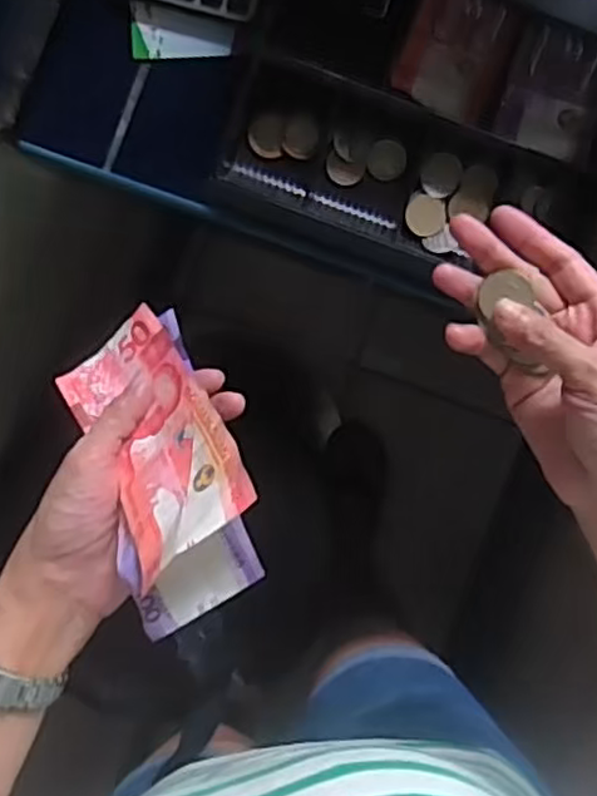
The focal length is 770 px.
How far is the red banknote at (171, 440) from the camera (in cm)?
37.6
